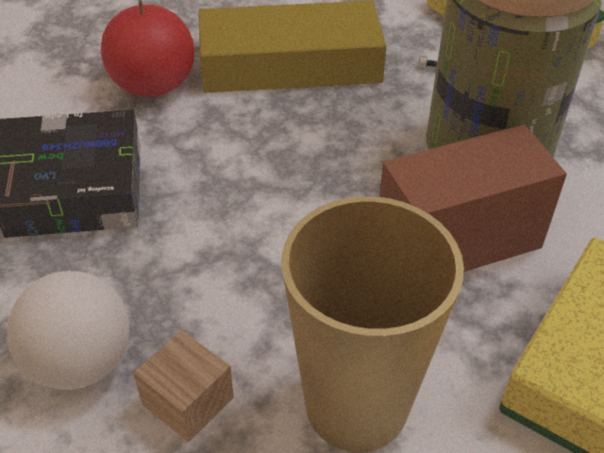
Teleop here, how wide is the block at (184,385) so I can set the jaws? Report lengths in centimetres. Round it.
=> 4 centimeters.
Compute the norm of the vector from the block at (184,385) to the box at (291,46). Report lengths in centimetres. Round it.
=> 26 centimeters.
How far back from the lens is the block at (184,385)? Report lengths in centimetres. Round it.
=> 38 centimeters.
